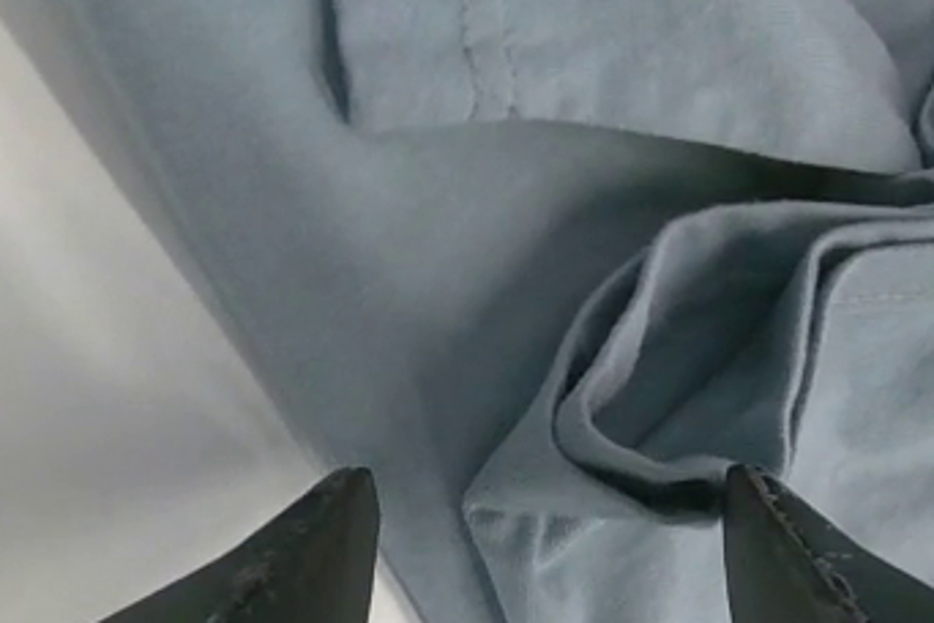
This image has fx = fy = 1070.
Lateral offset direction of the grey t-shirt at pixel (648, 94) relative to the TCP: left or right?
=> Right, judging by the image.
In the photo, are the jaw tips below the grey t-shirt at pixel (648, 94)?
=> Yes.
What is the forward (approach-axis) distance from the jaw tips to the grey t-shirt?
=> Still 1.8 inches.
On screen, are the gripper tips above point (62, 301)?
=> No.
